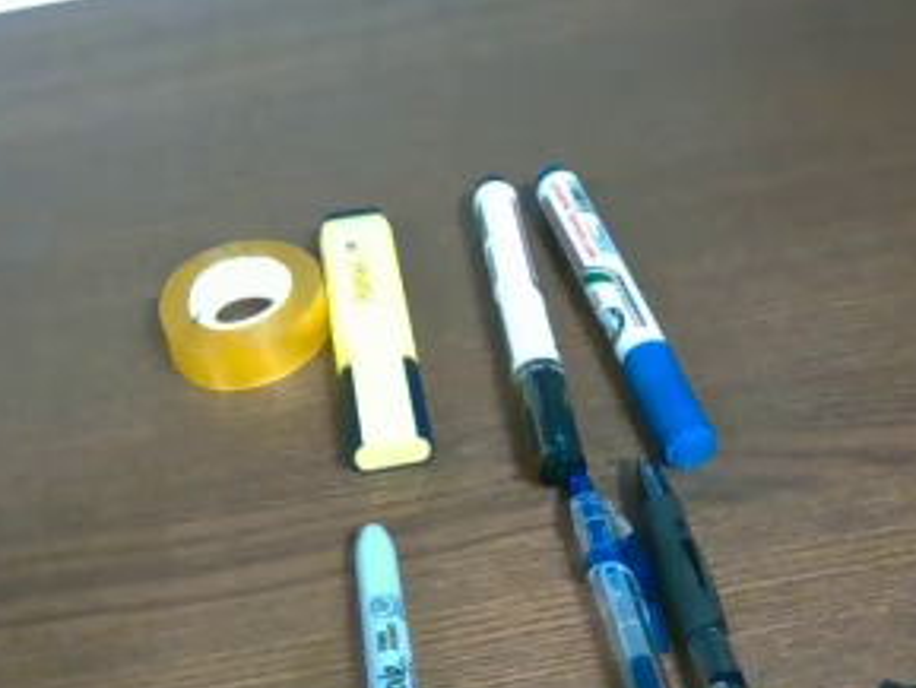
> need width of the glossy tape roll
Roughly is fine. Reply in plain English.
About 6 centimetres, judging by the image.
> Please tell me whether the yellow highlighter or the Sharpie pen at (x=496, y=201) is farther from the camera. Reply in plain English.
Farther: the Sharpie pen
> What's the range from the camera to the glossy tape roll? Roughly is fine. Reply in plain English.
35 centimetres from the camera.
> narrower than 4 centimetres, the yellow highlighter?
yes
